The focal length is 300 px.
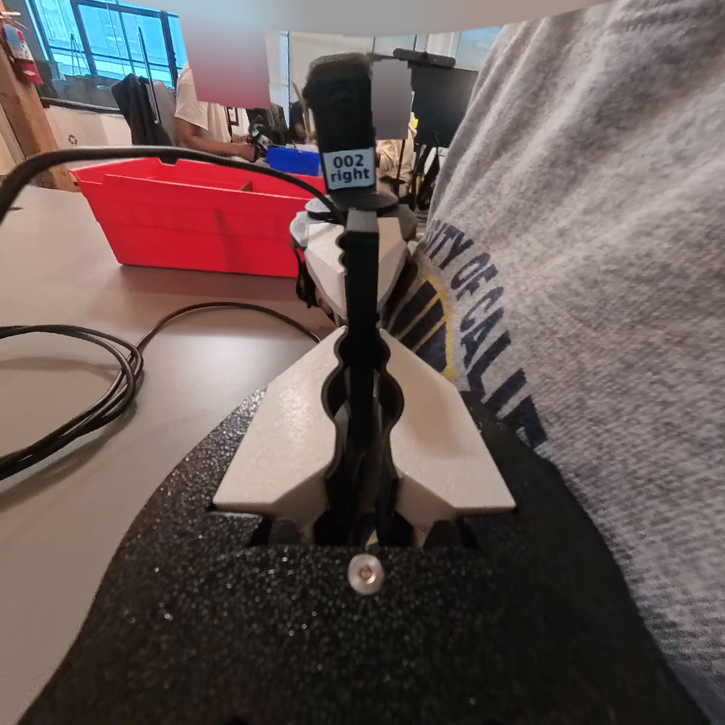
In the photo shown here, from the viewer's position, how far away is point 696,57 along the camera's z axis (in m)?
0.078

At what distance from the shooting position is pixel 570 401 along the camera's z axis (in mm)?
78

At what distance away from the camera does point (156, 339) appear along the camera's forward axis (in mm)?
273

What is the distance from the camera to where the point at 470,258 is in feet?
0.500

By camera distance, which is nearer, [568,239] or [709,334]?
[709,334]

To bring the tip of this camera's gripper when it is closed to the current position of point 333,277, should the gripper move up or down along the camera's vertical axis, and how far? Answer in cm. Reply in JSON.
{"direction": "up", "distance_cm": 3.1}

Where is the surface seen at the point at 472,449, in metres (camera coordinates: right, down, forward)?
(0.028, 0.022, 0.076)

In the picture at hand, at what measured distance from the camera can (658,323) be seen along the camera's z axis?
6.3cm

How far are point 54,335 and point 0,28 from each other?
377.7cm

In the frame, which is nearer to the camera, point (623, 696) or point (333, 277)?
point (623, 696)

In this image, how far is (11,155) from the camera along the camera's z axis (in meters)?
3.562

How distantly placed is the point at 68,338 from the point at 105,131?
15.028 ft

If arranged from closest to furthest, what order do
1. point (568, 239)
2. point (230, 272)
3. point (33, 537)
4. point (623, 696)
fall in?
point (623, 696)
point (568, 239)
point (33, 537)
point (230, 272)

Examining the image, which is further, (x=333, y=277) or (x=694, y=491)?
(x=333, y=277)

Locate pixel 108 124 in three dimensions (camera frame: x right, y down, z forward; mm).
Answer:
(-2717, -2556, 3260)

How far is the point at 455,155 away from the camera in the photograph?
0.655 ft

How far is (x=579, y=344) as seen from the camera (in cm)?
7.9

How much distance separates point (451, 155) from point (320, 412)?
0.760 feet

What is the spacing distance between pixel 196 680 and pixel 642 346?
9.6 centimetres

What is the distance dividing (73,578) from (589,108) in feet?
0.898

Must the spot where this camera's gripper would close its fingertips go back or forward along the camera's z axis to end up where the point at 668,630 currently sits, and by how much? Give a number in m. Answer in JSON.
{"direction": "back", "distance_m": 0.096}

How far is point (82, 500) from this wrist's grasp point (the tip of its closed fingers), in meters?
0.168

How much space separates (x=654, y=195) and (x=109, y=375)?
310 mm

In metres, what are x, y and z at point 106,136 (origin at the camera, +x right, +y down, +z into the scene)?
(-2.742, -2.427, 3.261)

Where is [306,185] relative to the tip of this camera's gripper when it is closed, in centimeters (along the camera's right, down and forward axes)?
(-3.8, -10.7, 5.8)

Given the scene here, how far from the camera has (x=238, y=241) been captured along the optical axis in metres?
0.376

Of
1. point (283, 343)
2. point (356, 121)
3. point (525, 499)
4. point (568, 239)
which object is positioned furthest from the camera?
point (283, 343)
